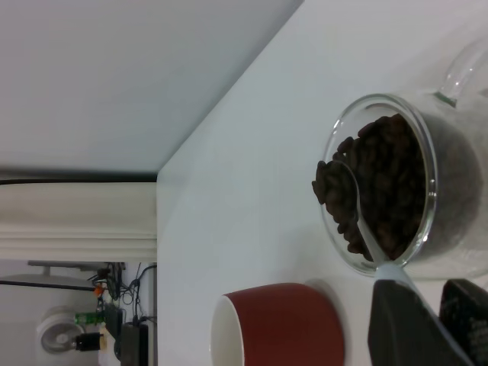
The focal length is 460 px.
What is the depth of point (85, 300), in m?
2.595
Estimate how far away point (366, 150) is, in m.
0.237
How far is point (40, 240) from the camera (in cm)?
91.8
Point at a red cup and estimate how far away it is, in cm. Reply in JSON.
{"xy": [284, 324], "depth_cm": 34.4}
